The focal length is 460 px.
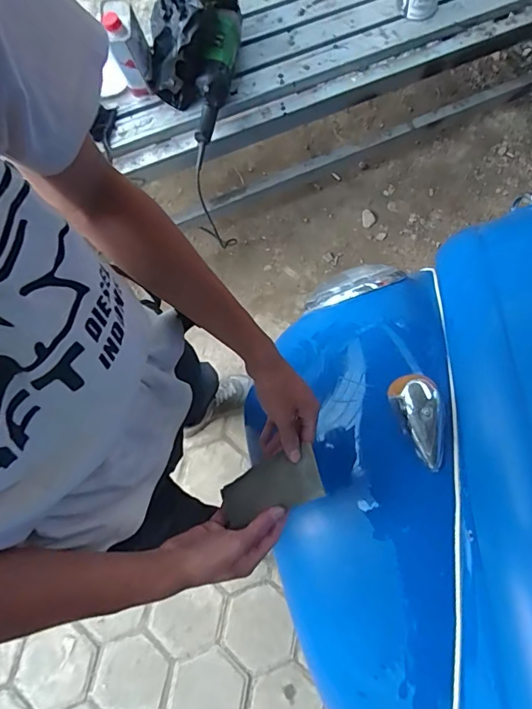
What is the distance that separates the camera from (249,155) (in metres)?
1.626

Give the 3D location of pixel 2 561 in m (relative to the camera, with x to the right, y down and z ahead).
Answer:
(-0.206, 0.162, 0.424)

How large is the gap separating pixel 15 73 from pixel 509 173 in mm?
1636

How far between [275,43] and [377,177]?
604mm

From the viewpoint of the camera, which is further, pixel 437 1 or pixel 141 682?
pixel 141 682

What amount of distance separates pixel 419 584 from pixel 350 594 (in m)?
0.104

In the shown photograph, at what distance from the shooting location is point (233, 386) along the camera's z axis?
55.03 inches

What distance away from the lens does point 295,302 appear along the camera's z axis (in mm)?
1536

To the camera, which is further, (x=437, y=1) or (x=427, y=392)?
(x=437, y=1)

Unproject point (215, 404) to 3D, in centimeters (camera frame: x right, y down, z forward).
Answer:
(-12.8, 13.0, 135.3)

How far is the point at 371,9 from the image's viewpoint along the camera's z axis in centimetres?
108.2

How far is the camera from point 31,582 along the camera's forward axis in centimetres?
42.9

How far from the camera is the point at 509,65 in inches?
60.36

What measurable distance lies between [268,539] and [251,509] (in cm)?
4.1

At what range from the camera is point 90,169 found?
40.2 centimetres

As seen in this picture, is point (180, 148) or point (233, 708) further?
point (233, 708)

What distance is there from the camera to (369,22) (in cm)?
106.7

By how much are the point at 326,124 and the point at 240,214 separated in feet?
1.561

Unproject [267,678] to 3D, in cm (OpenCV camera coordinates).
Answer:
(2.1, 82.4, 129.6)

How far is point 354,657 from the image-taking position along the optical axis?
694 millimetres

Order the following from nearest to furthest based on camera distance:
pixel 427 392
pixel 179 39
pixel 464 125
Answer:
pixel 427 392, pixel 179 39, pixel 464 125

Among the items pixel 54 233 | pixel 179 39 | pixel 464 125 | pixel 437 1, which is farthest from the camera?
pixel 464 125

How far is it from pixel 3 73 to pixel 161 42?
992 mm
